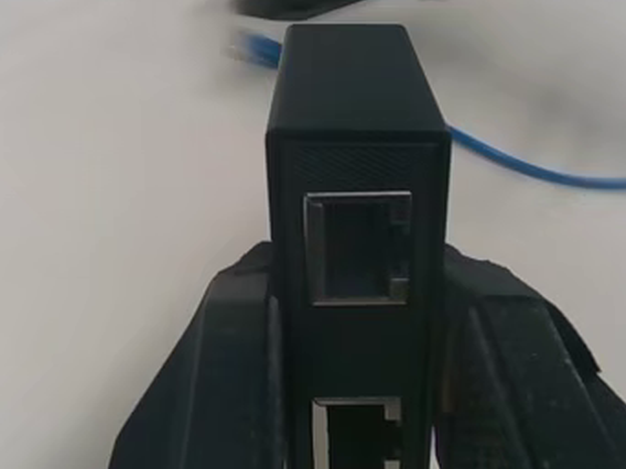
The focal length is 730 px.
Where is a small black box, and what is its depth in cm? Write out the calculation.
Position in the image: (359, 141)
Edges: (273, 270), (442, 270)
Apparent size = 442 − 273 = 169 px
True size ≈ 1.9 cm
Distance from the camera = focal length × true size / apparent size = 730 × 1.9 / 169 = 8.2 cm
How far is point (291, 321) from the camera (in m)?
0.081
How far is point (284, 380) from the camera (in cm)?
8.4
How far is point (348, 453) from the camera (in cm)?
8.7
